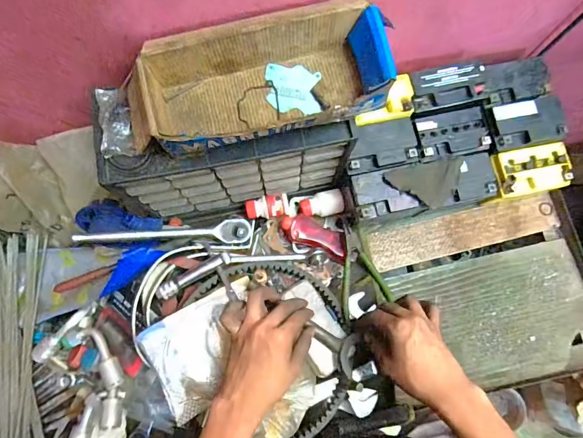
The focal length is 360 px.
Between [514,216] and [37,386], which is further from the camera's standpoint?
[514,216]

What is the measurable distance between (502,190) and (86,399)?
69.3 cm

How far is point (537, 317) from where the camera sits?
592 mm

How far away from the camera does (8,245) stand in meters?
0.559

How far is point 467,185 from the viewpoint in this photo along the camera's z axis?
544 mm

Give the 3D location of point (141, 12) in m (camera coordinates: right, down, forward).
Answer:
(-0.157, -0.216, 0.378)

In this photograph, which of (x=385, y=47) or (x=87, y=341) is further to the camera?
(x=87, y=341)

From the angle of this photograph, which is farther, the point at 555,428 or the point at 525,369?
the point at 555,428

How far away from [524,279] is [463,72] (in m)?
0.349

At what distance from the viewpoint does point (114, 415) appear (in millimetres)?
496

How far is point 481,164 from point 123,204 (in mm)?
548

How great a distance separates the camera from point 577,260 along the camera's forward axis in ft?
1.991

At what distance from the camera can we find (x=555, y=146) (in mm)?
558

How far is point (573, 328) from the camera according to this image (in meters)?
0.591

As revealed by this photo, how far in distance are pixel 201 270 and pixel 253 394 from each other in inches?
7.05

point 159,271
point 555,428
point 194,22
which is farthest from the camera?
point 555,428

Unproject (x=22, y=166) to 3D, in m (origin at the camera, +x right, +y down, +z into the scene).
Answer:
(-0.379, -0.074, 0.512)

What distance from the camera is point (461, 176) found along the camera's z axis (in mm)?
545

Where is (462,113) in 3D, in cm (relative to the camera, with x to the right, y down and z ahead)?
(25.9, -15.9, 54.8)

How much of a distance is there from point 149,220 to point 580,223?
136.4 centimetres

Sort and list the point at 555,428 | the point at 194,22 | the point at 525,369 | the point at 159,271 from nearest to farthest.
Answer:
the point at 194,22 < the point at 159,271 < the point at 525,369 < the point at 555,428

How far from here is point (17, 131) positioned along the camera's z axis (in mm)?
497

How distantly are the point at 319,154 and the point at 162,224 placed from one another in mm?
270
